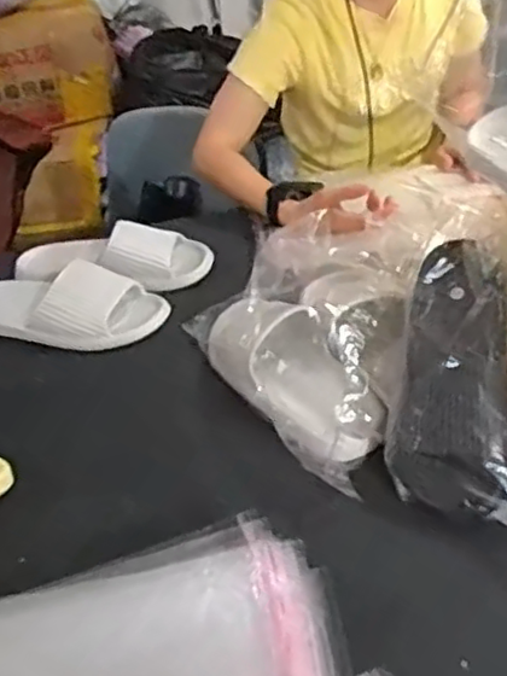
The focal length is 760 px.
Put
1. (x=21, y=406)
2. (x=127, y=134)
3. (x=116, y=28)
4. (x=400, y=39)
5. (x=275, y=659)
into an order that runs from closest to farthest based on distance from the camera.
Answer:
(x=275, y=659) → (x=21, y=406) → (x=400, y=39) → (x=127, y=134) → (x=116, y=28)

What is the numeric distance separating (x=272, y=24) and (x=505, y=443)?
815mm

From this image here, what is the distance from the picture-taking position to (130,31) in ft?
8.936

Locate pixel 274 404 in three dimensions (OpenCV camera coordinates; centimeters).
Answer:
(2.2, 6.7, 76.0)

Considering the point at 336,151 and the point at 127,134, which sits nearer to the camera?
the point at 336,151

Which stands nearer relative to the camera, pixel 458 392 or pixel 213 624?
pixel 213 624

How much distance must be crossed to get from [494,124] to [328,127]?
589 millimetres

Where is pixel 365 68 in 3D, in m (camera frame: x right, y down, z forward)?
(0.184, -0.443, 1.231)

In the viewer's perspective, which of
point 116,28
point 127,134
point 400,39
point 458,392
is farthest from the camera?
point 116,28

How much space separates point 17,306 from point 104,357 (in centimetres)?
21.7

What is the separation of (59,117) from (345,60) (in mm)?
1563

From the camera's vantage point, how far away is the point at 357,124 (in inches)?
49.84

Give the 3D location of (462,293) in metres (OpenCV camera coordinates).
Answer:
(0.204, -0.043, 0.723)

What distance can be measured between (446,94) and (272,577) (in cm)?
105.0

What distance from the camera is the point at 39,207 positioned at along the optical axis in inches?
94.79

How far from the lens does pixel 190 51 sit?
2.495 metres

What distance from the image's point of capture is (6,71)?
2447mm

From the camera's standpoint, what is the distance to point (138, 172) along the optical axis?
165.7cm

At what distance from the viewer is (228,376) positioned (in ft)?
2.689

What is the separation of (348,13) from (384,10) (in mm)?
76

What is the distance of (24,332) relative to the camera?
951 mm

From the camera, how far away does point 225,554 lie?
59.6 cm

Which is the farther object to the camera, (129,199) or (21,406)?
(129,199)
